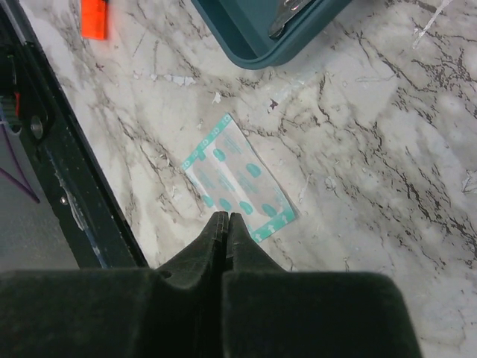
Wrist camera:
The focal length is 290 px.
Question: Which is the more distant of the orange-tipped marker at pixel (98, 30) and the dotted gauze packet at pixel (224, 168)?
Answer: The orange-tipped marker

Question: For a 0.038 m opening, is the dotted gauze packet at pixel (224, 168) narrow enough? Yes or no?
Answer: No

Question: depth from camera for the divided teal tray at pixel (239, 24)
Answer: Approx. 0.191 m

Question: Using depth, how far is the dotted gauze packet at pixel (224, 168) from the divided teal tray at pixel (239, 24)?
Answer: Approx. 0.099 m

